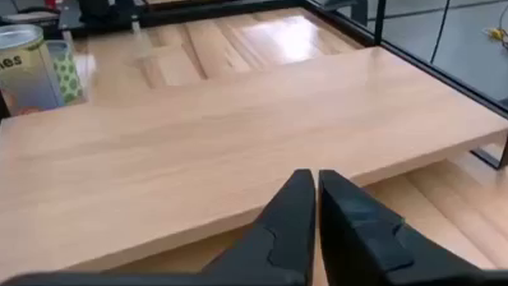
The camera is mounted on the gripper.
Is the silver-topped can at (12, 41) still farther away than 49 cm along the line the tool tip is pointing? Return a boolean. false
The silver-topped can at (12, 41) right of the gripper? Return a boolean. false
